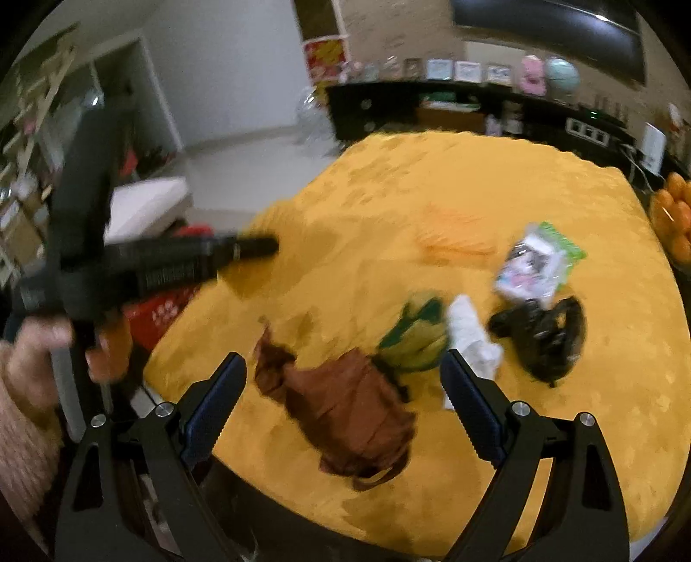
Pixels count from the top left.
I'd like to know the distance between the point at (256, 206) and the point at (371, 195). Measure in m. -> 1.056 m.
Which is farther from the spot the photo was taken from, the point at (524, 113) or the point at (549, 255)? -> The point at (524, 113).
What's the extra depth of the point at (371, 195) beyond the point at (275, 473)? Measure in m. -> 0.200 m.
Estimate depth: the point at (256, 206). Measure in m. -> 1.246 m.
How far away from the viewer does the point at (194, 102) sit? Measure in m. -> 2.199 m.
